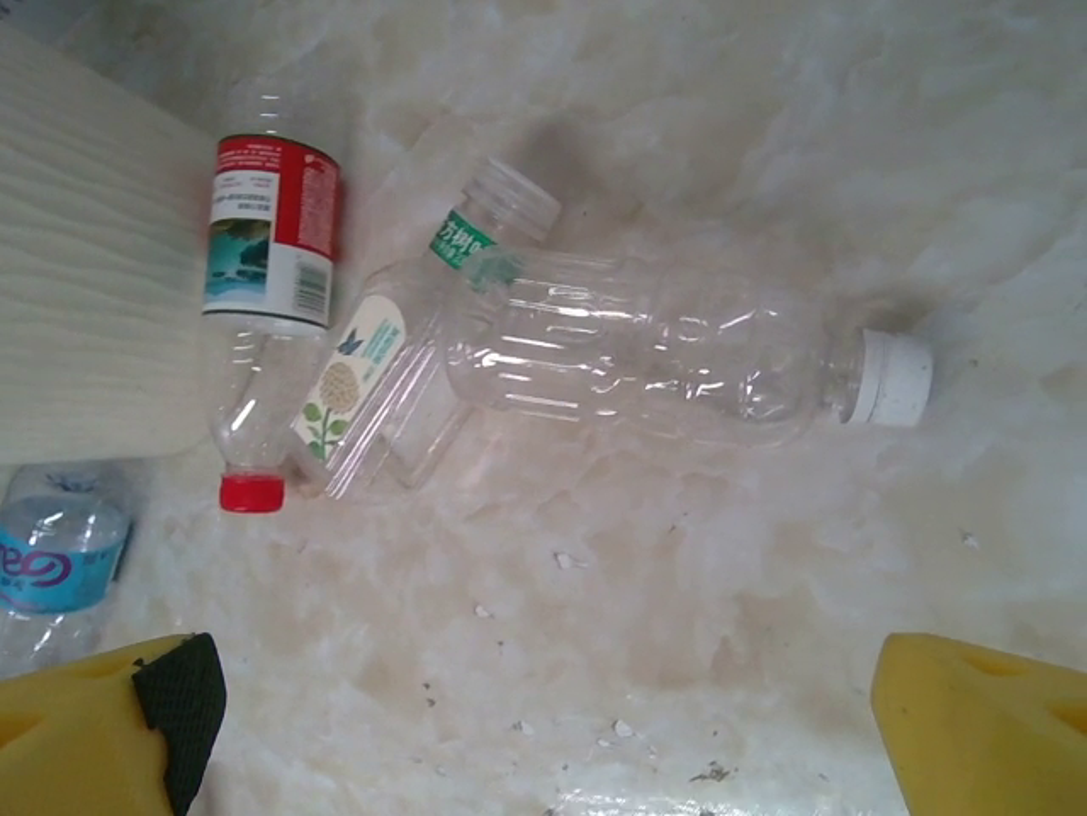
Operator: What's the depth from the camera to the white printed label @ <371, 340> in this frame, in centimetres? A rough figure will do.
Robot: roughly 28 cm
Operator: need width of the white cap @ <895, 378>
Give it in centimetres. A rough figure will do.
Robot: roughly 2 cm
